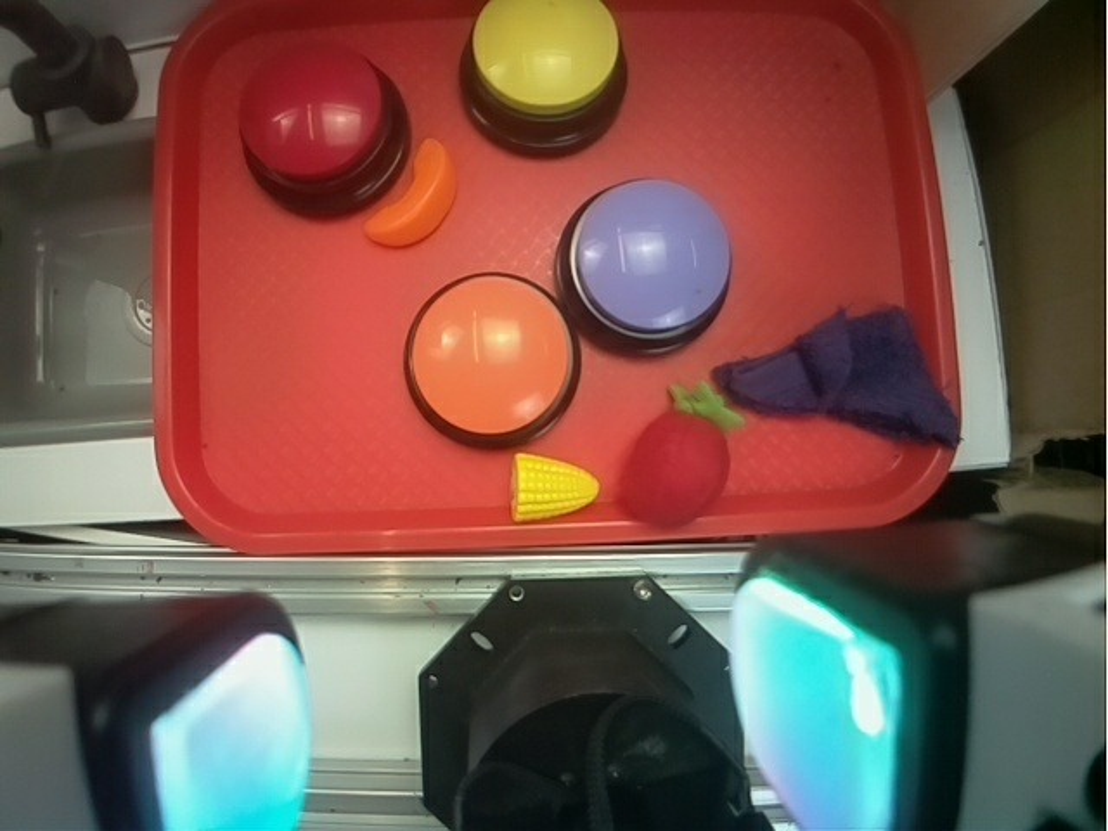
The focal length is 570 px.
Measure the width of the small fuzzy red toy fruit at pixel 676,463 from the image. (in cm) Around 4.5 cm across.
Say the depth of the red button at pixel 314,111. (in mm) Roughly 260 mm.
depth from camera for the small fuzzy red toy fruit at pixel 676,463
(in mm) Close to 257 mm.
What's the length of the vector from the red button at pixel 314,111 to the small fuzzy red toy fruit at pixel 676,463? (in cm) 23.4 cm or so.
